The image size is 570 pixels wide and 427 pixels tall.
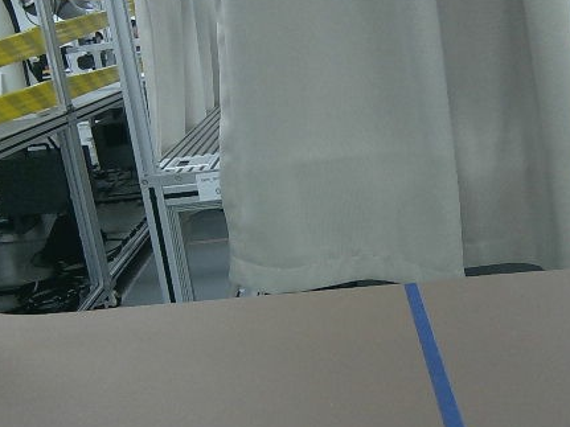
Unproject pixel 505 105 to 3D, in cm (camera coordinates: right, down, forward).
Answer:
(36.6, -18.0, 100.0)

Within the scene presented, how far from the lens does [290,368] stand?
16.07 inches

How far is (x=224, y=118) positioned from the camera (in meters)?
1.05

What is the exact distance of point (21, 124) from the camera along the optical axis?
76.57 inches

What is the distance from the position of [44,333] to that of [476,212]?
2.537 ft

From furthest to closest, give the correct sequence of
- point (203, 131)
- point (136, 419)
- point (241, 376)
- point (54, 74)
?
point (54, 74), point (203, 131), point (241, 376), point (136, 419)

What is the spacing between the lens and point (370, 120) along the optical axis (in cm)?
101.7

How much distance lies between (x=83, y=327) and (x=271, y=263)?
2.036ft

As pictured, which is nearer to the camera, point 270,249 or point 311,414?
point 311,414

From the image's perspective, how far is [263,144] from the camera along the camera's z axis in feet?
3.42

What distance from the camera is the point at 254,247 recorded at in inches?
43.42

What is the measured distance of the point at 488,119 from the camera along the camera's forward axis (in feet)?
3.31

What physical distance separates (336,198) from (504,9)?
0.41 m

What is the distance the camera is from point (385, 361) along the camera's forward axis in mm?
399

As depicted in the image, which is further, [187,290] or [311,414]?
[187,290]

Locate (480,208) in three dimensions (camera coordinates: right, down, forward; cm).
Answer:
(34.1, -0.9, 105.8)

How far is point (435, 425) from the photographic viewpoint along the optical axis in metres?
0.33

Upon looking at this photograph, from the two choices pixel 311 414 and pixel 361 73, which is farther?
pixel 361 73

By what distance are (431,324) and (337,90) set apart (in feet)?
2.11

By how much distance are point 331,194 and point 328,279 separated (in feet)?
0.52

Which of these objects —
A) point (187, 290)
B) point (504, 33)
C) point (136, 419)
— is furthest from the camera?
point (187, 290)

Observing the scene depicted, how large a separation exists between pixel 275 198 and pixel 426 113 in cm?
29.5

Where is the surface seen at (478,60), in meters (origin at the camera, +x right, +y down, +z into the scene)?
(0.313, -0.249, 0.977)
